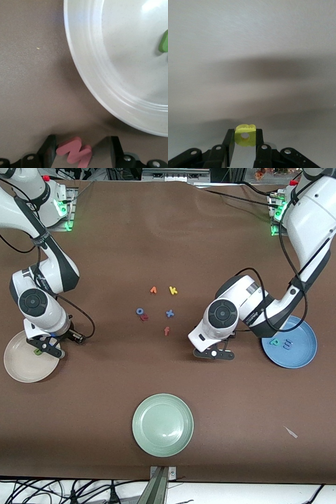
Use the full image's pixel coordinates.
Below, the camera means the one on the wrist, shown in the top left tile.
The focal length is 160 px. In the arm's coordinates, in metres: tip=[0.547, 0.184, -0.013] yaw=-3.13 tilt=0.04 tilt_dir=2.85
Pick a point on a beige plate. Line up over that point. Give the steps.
Beige plate: pixel (97, 83)
Where the gripper would land: (84, 144)
Error right in the picture ≈ 0.013 m
Error up in the picture ≈ 0.067 m
Picture right, in the arm's axes = (cos(yaw), sin(yaw)) = (cos(-3.13), sin(-3.13)) = (-1.000, -0.012)
Picture up, in the arm's axes = (-sin(yaw), cos(yaw)) = (0.012, -1.000)
Move = error right × picture right + error up × picture up = 0.013 × (-1.000, -0.012) + 0.067 × (0.012, -1.000) = (-0.012, -0.067) m
New position = tip + move = (0.547, 0.184) + (-0.012, -0.067) = (0.535, 0.117) m
Length of the move = √((-0.012)² + (-0.067)²) = 0.068 m
Lined up already (within 0.02 m)? 0.068 ≥ 0.02, so no
